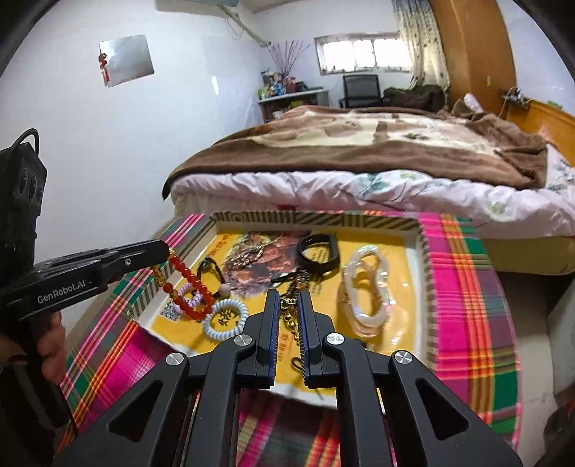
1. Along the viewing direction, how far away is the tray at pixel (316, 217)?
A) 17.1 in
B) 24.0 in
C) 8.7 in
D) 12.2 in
D
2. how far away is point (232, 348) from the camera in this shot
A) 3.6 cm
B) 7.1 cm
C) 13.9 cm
B
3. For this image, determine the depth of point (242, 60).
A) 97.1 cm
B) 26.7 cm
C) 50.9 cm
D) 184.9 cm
D
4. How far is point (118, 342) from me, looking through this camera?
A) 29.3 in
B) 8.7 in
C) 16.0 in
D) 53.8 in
B
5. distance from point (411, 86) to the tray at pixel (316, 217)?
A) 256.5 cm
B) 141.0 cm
A
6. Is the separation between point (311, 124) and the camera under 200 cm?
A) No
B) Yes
B
